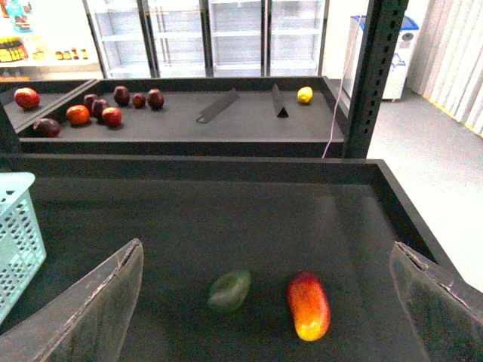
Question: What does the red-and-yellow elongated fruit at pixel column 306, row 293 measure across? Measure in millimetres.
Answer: 62 mm

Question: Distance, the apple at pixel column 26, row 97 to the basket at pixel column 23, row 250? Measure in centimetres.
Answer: 116.6 cm

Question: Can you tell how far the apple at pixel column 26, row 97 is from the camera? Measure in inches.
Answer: 54.8 in

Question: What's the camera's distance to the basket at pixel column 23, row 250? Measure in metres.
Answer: 0.548 m

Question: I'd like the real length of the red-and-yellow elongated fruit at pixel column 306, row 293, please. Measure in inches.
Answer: 4.4 in

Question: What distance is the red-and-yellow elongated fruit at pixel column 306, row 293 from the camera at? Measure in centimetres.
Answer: 49.4 cm

